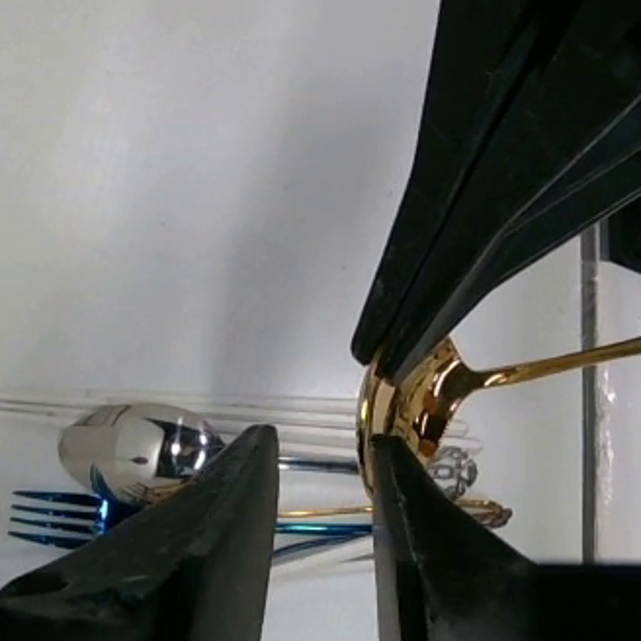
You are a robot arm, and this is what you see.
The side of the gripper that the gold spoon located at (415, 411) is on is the right.
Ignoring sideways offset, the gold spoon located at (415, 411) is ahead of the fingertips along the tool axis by 0.6 inches.
